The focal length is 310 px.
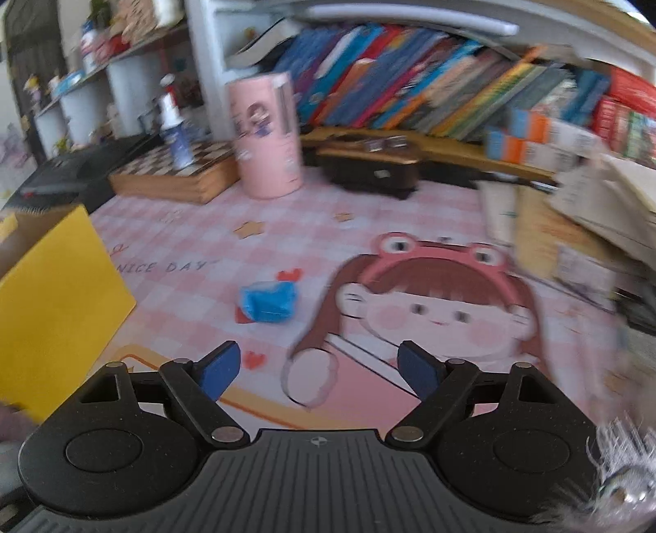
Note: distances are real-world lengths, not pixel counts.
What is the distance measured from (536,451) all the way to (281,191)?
0.379 metres

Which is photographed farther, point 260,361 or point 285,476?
point 260,361

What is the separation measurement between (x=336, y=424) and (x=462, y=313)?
0.130 meters

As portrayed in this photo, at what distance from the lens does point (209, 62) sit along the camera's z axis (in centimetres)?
39.0

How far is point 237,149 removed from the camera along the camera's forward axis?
35.6 centimetres

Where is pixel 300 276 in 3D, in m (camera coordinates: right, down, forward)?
(-0.015, 0.003, 0.272)

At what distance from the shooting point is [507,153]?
0.343 m

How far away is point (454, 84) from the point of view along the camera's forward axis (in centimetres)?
35.7

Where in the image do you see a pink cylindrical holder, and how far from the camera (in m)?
(267,135), 0.330 m

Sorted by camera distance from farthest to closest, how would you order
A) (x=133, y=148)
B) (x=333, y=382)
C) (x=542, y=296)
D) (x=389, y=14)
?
(x=133, y=148) → (x=389, y=14) → (x=542, y=296) → (x=333, y=382)

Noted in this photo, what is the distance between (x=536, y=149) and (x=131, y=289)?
1.748ft

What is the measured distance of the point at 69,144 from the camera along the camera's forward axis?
845 mm

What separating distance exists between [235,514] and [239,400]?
0.164 meters

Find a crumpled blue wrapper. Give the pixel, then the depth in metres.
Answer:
[269,304], 0.222 metres

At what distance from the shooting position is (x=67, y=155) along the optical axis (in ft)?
2.416

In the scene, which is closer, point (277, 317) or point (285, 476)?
point (285, 476)

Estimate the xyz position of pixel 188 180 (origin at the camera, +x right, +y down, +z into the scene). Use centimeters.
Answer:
(-17.7, -12.6, 38.0)

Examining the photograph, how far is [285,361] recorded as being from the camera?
0.207m

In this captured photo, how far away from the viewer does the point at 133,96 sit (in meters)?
0.619
